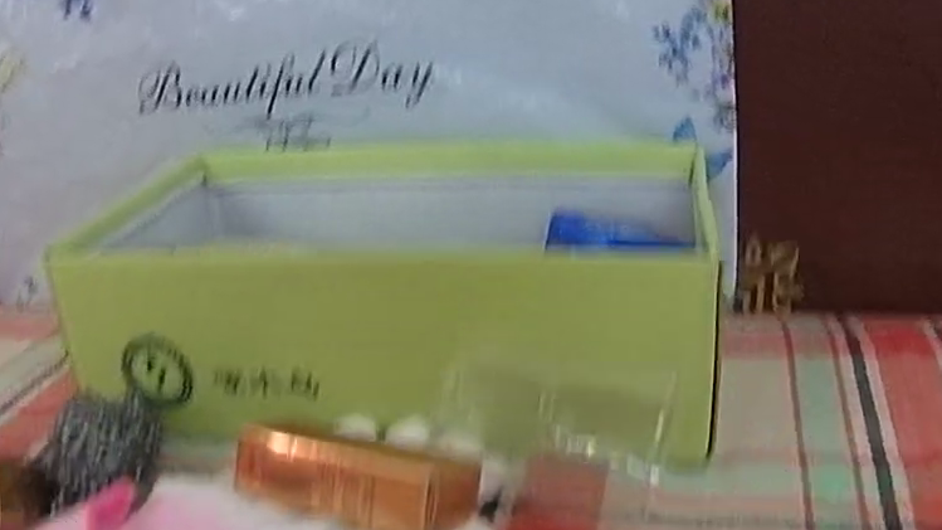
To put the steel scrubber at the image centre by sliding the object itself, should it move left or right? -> right
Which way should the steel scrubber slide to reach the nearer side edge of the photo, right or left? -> left
